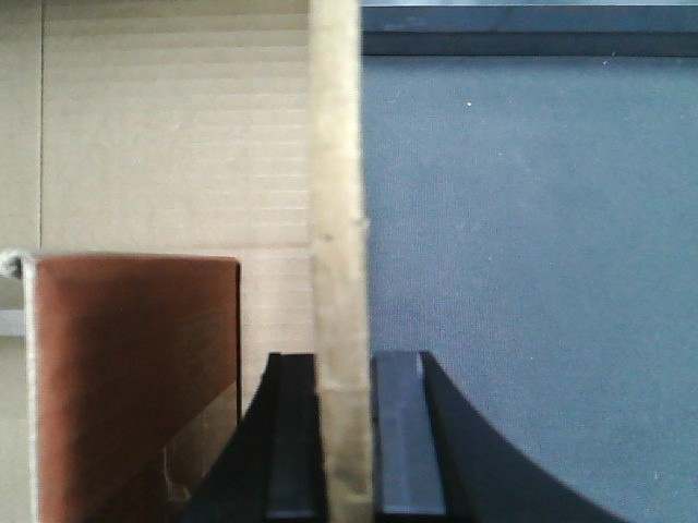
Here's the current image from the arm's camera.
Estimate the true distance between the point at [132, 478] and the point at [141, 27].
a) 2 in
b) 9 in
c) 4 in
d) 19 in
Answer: b) 9 in
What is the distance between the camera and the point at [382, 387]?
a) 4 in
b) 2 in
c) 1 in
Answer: a) 4 in
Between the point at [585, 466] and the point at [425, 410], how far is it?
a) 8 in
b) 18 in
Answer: b) 18 in
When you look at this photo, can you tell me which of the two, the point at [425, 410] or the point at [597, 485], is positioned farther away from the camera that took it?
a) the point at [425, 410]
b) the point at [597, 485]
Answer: b) the point at [597, 485]
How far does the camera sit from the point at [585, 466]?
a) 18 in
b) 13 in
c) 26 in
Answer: a) 18 in
